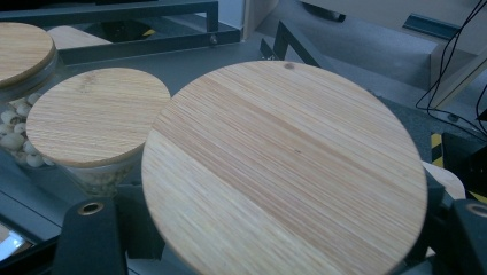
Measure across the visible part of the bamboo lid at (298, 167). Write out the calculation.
Actual span ≈ 7.8 cm
Edges: (142, 167), (422, 167)
Span in the image = 422 - 142 = 280 px
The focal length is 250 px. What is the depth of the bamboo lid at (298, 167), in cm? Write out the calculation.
Depth = focal length × actual span / span in the image = 250 × 7.8 / 280 = 7.0 cm
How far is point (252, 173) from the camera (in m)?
0.07
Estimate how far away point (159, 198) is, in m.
0.06
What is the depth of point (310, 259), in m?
0.06
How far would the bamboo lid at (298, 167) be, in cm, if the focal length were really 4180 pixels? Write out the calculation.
Depth = focal length × actual span / span in the image = 4180 × 7.8 / 280 = 116.4 cm
